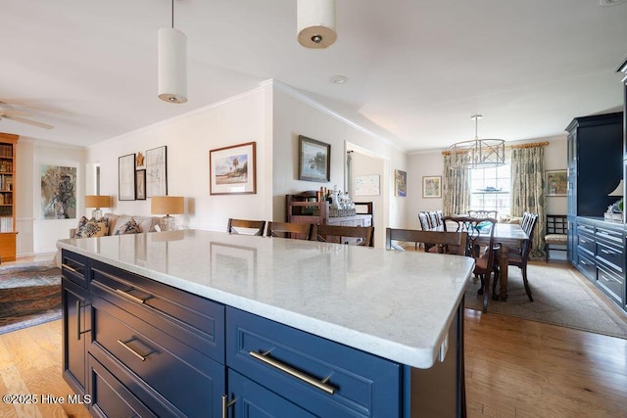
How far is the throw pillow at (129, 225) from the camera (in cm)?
392.6
